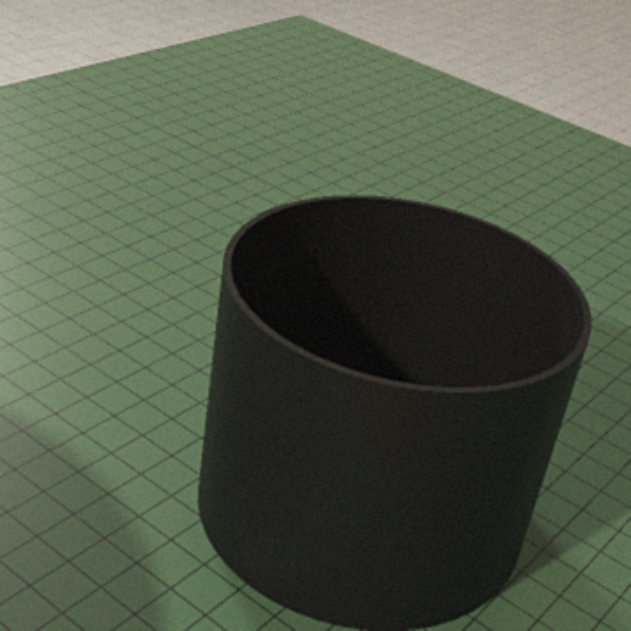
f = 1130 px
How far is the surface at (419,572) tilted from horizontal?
90°
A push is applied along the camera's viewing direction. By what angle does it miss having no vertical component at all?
32°
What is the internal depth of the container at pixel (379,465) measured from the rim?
6 cm
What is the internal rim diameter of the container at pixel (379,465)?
8 cm
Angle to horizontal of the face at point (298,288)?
90°
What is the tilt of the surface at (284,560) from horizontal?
90°
